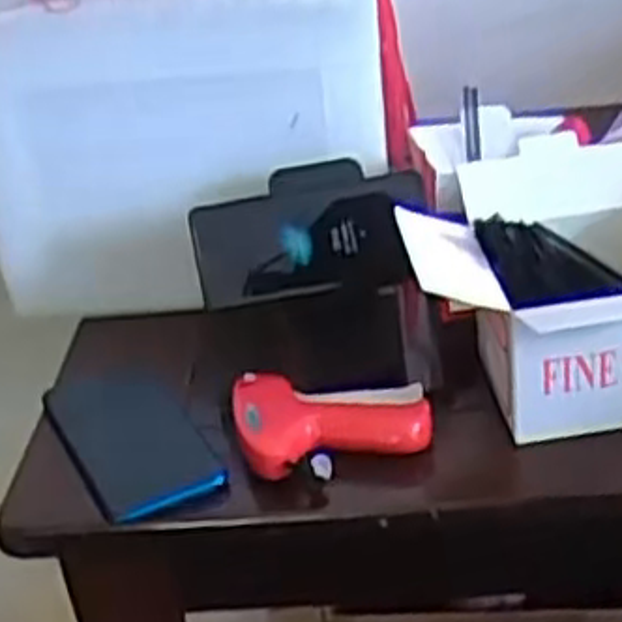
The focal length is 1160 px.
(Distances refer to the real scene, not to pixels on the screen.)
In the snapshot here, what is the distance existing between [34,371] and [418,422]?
0.764 m

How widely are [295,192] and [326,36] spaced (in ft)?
0.350

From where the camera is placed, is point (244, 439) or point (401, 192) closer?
point (244, 439)

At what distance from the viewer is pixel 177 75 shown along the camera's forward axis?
2.567 feet

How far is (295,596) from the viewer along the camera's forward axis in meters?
0.746

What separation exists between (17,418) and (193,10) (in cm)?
79.9

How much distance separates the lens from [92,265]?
88.5cm

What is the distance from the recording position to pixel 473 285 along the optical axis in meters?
0.663

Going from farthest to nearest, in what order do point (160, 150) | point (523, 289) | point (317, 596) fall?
point (160, 150), point (317, 596), point (523, 289)

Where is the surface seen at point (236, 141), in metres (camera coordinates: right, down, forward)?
(-0.055, -0.126, 0.870)

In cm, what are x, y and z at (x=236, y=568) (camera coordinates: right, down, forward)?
(-4.6, 16.0, 72.0)

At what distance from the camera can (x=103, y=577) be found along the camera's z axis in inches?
28.57

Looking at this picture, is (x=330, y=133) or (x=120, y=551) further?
(x=330, y=133)

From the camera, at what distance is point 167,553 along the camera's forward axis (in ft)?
2.323

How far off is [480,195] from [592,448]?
0.171 metres

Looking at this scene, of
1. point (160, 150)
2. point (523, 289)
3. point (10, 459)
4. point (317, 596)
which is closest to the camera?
point (523, 289)

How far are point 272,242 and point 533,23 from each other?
0.417 m

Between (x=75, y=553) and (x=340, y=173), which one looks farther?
(x=340, y=173)

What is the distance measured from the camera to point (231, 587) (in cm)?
73.6

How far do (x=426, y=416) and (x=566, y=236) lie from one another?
0.145 meters

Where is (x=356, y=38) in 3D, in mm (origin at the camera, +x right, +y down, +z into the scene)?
(32, -190, 813)

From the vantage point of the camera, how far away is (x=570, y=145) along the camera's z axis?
0.765 m

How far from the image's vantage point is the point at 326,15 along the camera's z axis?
0.769 meters
